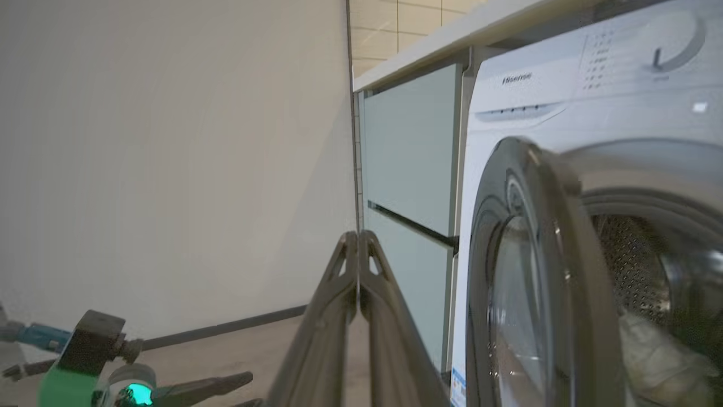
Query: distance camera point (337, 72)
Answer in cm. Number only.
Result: 107.1
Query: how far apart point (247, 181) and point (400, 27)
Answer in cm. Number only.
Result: 84.2
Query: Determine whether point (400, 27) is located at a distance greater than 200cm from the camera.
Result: no
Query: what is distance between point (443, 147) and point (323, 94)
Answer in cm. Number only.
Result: 58.1
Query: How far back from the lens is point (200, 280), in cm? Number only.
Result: 112.1
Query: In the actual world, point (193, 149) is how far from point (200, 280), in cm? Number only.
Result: 52.7
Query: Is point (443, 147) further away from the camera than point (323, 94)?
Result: no
